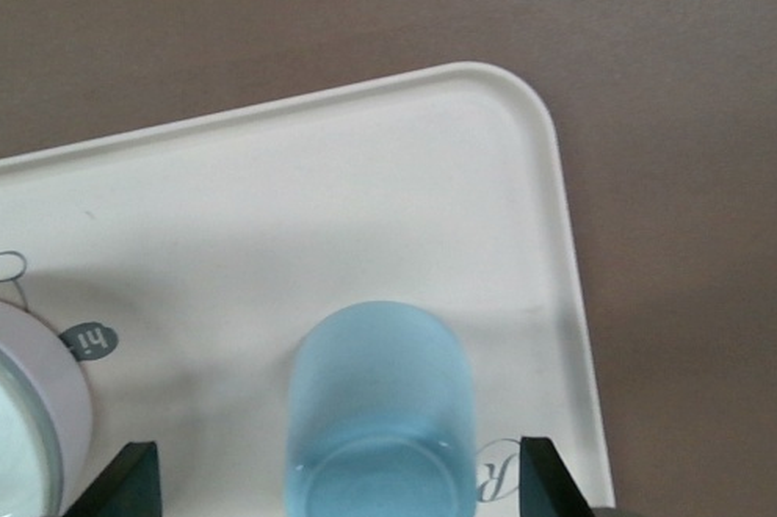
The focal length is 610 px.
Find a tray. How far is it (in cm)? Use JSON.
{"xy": [185, 246], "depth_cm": 24.4}
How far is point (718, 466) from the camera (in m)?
0.26
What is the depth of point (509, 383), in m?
0.25
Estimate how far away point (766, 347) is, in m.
0.26
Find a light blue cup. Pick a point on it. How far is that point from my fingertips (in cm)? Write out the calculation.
Where the fingertips would meet: at (342, 451), depth ~ 16.4 cm
Light blue cup: at (381, 489), depth ~ 16.1 cm
Forward = object depth - fingertip depth = 16.1 - 16.4 = -0.3 cm
Right of the fingertips ~ 1.0 cm
Down from the fingertips ~ 0.9 cm
Total distance = sqrt(forward**2 + right**2 + down**2) = sqrt((-0.3)**2 + 1.0**2 + 0.9**2) = 1.4 cm
